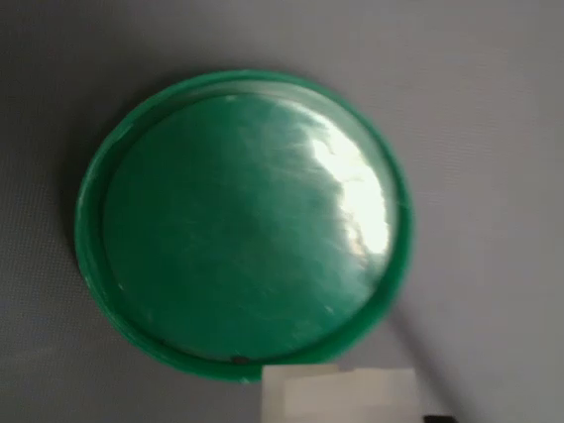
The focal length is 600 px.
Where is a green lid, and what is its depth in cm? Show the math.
Pixel: (243, 217)
Edge pixels: (80, 269), (401, 178)
Apparent span = sqrt((401 - 80)**2 + (269 - 178)**2) = 334 px
Physical span ~ 8.8 cm
Distance = focal length * physical span / apparent span = 600 * 8.8 / 334 = 15.8 cm
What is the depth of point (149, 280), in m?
0.164
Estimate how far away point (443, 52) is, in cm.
15.6
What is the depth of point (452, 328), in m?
0.187
